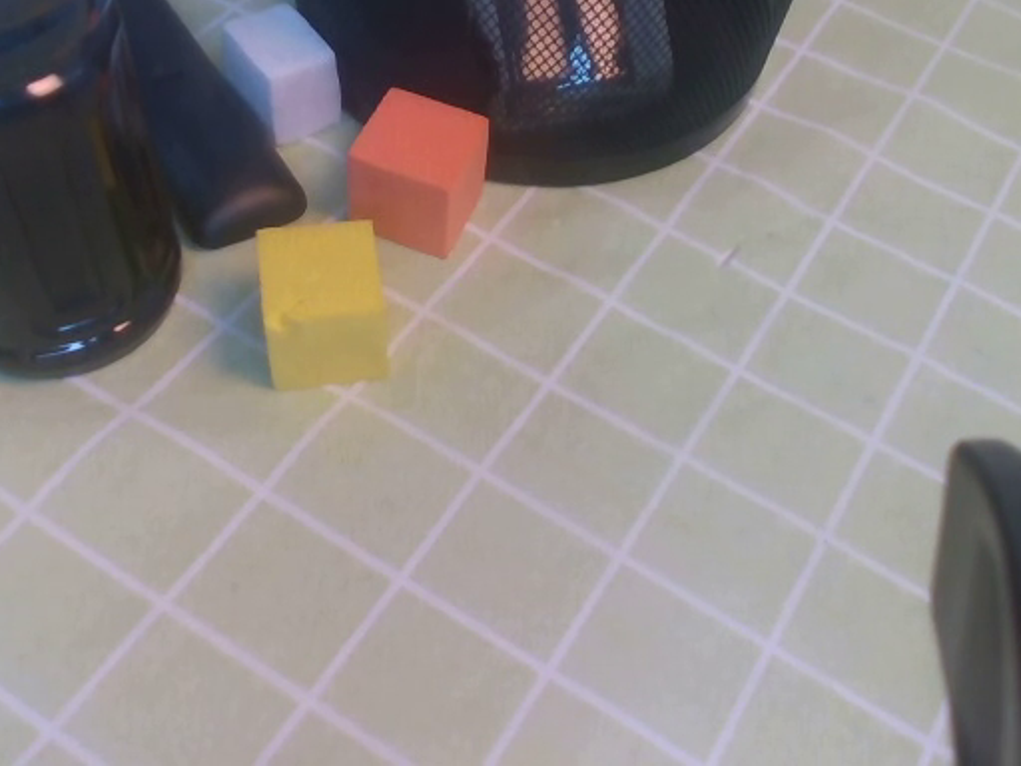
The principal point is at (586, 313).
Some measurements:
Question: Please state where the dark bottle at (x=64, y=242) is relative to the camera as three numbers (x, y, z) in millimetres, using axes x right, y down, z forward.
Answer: (-141, -19, 329)

